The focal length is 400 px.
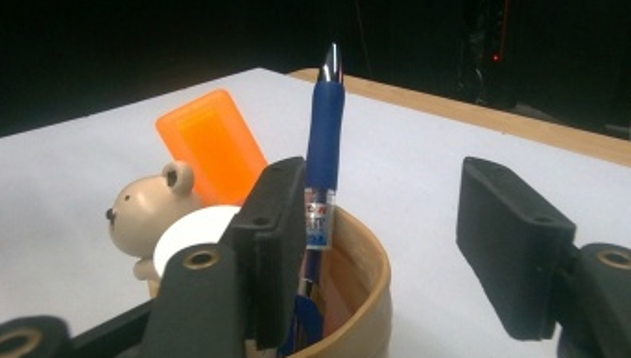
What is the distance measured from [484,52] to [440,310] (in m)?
1.91

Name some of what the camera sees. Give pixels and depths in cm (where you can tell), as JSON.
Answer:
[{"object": "holder", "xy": [355, 312]}, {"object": "pen", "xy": [325, 144], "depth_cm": 13.2}, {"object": "bear", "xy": [142, 205], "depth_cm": 11.4}]

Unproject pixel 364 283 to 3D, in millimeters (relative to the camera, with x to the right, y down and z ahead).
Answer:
(17, 36, 140)

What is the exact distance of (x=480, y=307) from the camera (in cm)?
19.4

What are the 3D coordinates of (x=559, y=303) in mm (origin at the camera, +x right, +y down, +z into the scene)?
(39, 20, 63)

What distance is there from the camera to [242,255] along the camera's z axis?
0.07m

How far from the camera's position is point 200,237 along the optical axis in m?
0.10

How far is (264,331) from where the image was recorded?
0.237ft

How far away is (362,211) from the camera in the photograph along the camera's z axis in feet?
0.90

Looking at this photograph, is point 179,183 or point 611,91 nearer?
point 179,183

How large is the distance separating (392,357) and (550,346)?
0.07 m

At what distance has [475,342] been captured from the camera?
0.18 metres

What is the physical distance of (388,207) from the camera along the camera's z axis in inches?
10.88

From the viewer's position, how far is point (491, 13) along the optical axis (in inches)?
70.97

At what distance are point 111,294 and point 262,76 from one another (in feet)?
1.34

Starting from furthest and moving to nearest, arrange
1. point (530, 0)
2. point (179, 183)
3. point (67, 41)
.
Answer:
1. point (530, 0)
2. point (67, 41)
3. point (179, 183)

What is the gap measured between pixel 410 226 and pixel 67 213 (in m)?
0.25
